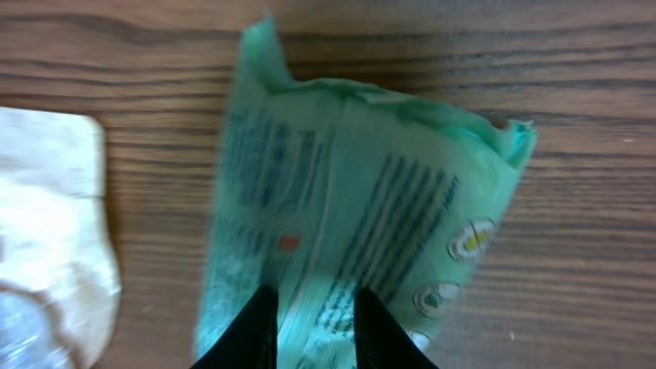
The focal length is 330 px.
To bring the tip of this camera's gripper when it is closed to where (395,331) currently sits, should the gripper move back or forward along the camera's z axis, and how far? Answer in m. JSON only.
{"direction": "back", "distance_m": 0.027}

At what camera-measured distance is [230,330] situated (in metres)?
0.068

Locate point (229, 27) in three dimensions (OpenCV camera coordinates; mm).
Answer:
(-28, -46, 98)

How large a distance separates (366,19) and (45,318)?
0.167 m

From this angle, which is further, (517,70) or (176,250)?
(176,250)

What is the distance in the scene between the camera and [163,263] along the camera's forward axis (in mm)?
130

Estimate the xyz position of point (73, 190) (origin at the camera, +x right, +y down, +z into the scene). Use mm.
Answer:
(-92, 3, 121)

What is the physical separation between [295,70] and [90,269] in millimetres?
115

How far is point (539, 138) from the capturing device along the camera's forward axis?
94 millimetres

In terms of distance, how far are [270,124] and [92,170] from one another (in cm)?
7.4

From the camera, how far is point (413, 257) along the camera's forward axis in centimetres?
9.4

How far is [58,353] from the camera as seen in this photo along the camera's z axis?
140 millimetres

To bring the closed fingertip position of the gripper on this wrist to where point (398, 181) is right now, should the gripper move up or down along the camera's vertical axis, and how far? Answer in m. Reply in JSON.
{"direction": "up", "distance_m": 0.035}

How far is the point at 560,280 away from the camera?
0.349ft

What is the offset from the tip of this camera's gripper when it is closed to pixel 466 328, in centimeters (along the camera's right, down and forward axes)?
(5.1, 1.7, 2.2)

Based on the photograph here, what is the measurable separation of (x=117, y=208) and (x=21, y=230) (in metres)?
0.036

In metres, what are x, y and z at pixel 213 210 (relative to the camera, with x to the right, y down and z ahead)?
(-0.039, 0.010, 0.118)

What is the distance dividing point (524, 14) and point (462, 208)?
0.173ft

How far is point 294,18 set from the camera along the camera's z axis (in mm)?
94

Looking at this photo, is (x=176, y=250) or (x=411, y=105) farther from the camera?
(x=176, y=250)

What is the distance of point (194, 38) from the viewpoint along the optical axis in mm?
100

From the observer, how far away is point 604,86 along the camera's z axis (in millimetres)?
88

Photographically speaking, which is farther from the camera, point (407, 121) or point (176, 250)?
point (176, 250)

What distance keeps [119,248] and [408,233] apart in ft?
0.368

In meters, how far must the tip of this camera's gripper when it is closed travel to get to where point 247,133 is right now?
0.054
